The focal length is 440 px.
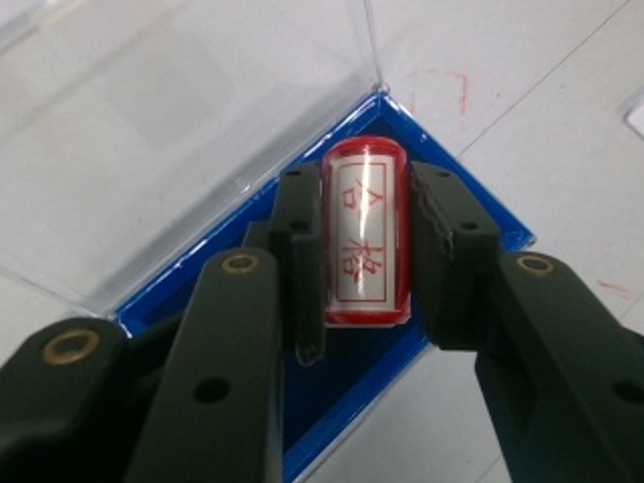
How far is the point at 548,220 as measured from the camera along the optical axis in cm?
17.8

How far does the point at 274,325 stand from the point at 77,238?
14.0 centimetres

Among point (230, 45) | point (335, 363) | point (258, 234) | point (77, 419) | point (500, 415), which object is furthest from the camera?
point (230, 45)

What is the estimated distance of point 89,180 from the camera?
180 millimetres

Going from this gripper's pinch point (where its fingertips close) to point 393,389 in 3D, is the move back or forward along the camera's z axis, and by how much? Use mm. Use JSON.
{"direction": "forward", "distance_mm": 56}

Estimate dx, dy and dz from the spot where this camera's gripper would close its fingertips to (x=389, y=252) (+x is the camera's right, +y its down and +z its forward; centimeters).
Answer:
(0.8, 0.7, -0.3)

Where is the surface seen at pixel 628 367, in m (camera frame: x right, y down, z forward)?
(0.040, 0.017, 0.056)

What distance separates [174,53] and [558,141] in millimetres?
172

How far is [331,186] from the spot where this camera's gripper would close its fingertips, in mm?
11

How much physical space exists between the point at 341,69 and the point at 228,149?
61 mm

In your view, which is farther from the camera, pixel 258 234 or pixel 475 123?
pixel 475 123

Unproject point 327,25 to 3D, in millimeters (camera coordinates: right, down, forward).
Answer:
(2, -98, 197)

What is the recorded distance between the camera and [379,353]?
152 millimetres

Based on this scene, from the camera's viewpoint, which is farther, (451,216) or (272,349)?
(451,216)

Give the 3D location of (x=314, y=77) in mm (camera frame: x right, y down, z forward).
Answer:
(-3, -72, 191)

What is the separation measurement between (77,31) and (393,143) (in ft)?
0.545

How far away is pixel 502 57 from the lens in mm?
195

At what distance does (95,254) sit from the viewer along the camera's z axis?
6.81 inches

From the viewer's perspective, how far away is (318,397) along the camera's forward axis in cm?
14.9

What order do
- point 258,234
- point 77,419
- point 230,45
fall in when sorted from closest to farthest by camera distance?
point 77,419, point 258,234, point 230,45

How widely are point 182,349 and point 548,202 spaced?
0.551 feet

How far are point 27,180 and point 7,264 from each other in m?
0.035

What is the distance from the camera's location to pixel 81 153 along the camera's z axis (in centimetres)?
18.2

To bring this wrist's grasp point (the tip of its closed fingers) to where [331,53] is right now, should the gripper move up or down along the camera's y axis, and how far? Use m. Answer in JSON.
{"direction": "up", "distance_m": 0.079}

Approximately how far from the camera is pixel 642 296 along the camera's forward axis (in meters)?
0.172

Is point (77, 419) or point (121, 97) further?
point (121, 97)

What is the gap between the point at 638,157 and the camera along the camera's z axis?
18.5 cm
